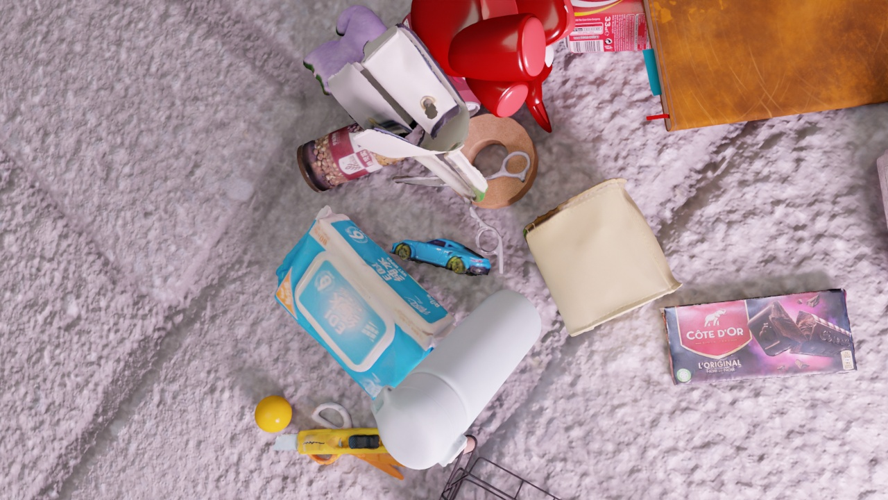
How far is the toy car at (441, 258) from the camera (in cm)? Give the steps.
Opposite edges: (394, 243), (490, 268)
Real size ≈ 10.3 cm
Size in pixels = √((490 - 394)² + (268 - 243)²) = 99 px
Focal length ≈ 640 px
Depth = focal length × real size / size in pixels = 640 × 10.3 / 99 = 66.6 cm
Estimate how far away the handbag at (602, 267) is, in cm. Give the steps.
Opposite edges: (571, 197), (625, 313)
Real size ≈ 11.9 cm
Size in pixels = √((625 - 571)² + (313 - 197)²) = 128 px
Depth = focal length × real size / size in pixels = 640 × 11.9 / 128 = 59.5 cm
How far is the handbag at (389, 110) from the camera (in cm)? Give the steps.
Opposite edges: (366, 43), (482, 199)
Real size ≈ 17.6 cm
Size in pixels = √((482 - 366)² + (199 - 43)²) = 194 px
Depth = focal length × real size / size in pixels = 640 × 17.6 / 194 = 58.1 cm
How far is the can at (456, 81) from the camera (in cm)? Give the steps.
Opposite edges: (407, 15), (478, 112)
Real size ≈ 12.4 cm
Size in pixels = √((478 - 407)² + (112 - 15)²) = 120 px
Depth = focal length × real size / size in pixels = 640 × 12.4 / 120 = 66.1 cm
